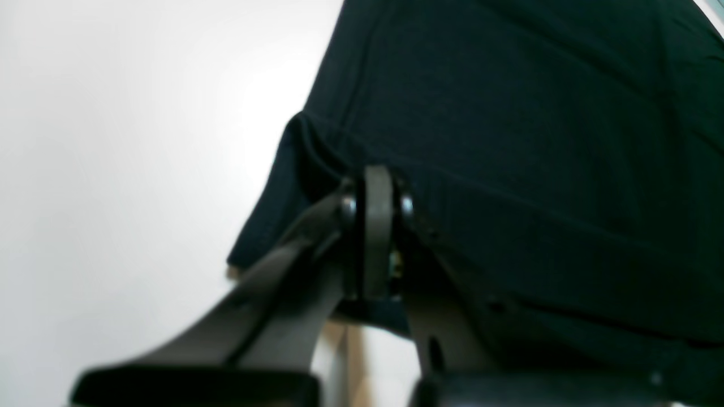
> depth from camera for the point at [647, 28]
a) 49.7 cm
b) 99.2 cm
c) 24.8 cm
c
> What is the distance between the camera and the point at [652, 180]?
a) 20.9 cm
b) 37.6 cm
a
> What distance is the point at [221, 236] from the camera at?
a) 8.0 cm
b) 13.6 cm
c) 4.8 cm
b
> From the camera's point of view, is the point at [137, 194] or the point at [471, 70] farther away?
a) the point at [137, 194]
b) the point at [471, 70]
b
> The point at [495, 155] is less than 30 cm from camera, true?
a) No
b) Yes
b
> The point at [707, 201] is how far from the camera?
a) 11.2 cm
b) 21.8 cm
b
